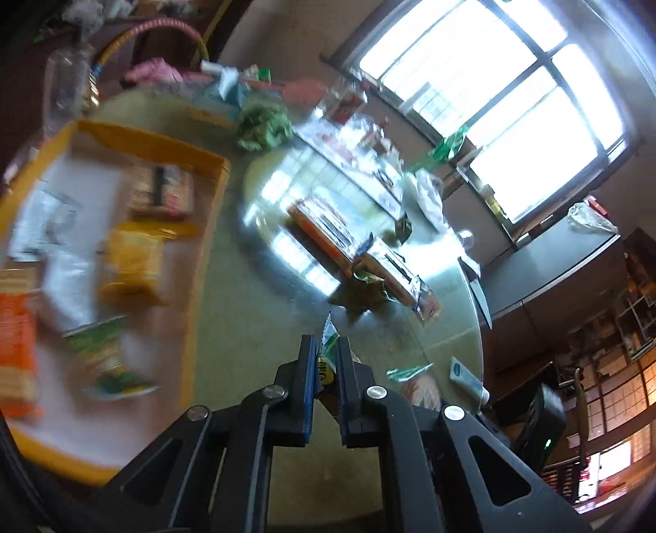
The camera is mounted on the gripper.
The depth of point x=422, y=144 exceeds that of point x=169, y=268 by 117 centimetres.
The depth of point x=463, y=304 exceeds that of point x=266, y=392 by 52 centimetres.
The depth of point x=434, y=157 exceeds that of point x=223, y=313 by 51 centimetres.
